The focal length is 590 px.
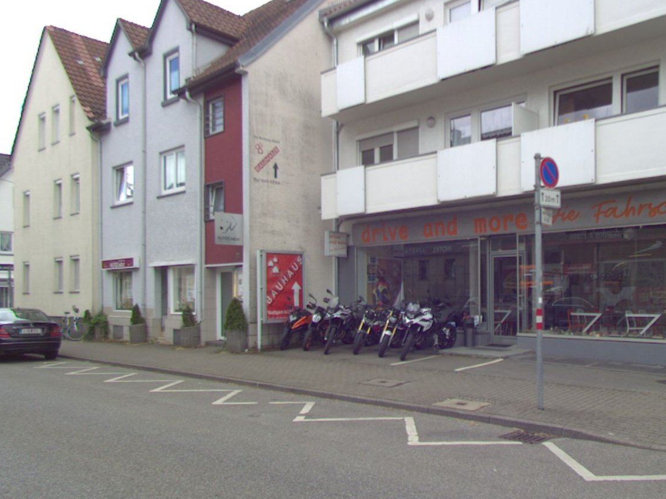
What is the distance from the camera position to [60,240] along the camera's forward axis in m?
25.0

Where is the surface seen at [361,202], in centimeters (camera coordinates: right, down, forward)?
(74, -113, 1500)

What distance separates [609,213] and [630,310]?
170 inches

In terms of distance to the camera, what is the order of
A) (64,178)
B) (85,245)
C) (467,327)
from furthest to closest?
(64,178) → (85,245) → (467,327)

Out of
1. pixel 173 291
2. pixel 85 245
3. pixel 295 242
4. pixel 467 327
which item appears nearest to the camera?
pixel 467 327

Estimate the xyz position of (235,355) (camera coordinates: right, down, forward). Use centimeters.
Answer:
(-242, 263, 1540)

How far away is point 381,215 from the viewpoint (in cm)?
1573

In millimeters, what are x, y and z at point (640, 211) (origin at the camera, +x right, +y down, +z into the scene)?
(5887, -725, 10754)

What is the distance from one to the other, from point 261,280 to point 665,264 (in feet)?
36.3

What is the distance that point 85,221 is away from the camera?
23.3 meters

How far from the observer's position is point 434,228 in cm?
1464

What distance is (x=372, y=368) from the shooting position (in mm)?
11806

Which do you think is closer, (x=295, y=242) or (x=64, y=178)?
(x=295, y=242)

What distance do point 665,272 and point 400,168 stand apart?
817 cm

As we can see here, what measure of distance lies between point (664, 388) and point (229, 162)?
12.4 meters

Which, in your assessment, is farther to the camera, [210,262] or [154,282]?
[154,282]

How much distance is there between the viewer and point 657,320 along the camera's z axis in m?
13.4

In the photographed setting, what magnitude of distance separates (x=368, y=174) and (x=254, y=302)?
441 cm

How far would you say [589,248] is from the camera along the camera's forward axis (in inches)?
676

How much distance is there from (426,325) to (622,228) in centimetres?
444

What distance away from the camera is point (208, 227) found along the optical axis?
17648mm

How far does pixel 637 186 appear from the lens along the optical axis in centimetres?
1052
